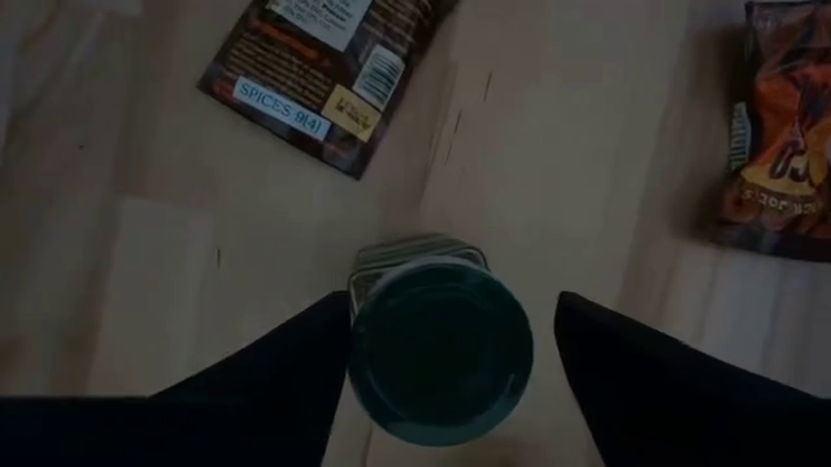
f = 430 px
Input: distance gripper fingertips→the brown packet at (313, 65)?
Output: 5.2 inches
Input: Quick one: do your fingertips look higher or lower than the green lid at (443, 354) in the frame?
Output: higher
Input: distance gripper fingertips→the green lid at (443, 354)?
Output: 0.5 inches
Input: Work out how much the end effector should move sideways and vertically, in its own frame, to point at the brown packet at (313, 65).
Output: left: 2.2 inches; up: 2.4 inches
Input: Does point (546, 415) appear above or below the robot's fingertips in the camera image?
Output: below
